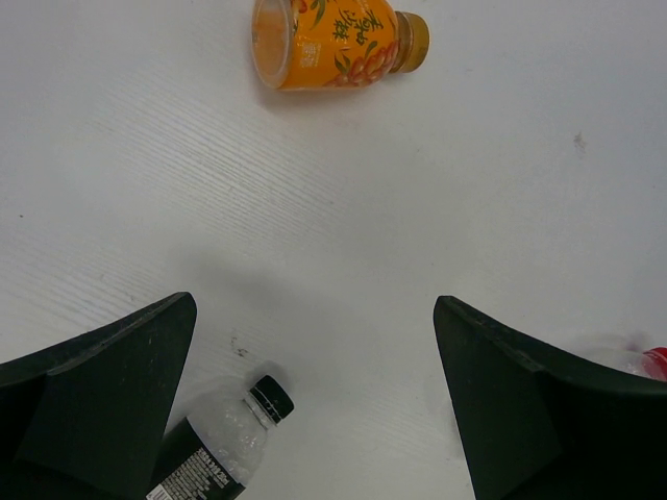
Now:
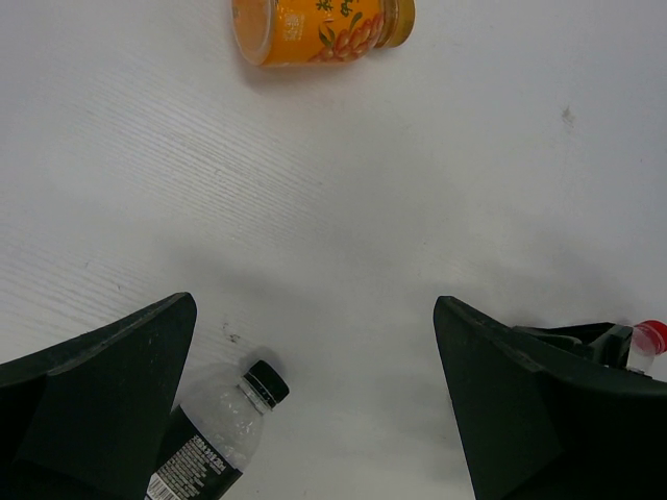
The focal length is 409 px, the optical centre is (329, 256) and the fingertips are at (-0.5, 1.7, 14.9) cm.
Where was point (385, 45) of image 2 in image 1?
[399, 70]
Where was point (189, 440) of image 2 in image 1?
[194, 452]
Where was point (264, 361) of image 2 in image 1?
[270, 377]
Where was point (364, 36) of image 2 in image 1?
[378, 63]
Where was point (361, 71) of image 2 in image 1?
[374, 94]
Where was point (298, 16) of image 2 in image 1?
[315, 44]
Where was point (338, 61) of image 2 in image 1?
[352, 87]
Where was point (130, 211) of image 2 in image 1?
[145, 225]
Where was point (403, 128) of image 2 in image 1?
[415, 151]
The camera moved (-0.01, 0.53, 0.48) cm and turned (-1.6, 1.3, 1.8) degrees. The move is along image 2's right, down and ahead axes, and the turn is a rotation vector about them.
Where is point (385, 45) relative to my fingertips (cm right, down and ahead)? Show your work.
Match in image 1: (399, 70)
Lens distortion: small, but there's too little parallax to triangulate reliably
Depth ≈ 28.7 cm
Right of the camera ≈ 4.0 cm
Down from the camera ≈ -15.0 cm
From the fingertips = (right, down, depth) - fingertips = (4.0, -15.0, 28.7) - (-0.5, 1.7, 14.9) = (4.5, -16.7, 13.8) cm
Would closing now pinch that exact spot? no
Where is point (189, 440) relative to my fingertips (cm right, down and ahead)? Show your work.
Match in image 1: (194, 452)
Lens distortion: small
Corrected for the turn = (194, 452) rotated by (1.6, -1.3, -1.8) degrees = (192, 444)
Parallax in y = 444 - 440 = 4 px, too small to triangulate
Depth ≈ 24.1 cm
Right of the camera ≈ -8.4 cm
Down from the camera ≈ 10.9 cm
From the fingertips = (right, down, depth) - fingertips = (-8.4, 10.9, 24.1) - (-0.5, 1.7, 14.9) = (-7.9, 9.2, 9.2) cm
Would closing now pinch that exact spot? no
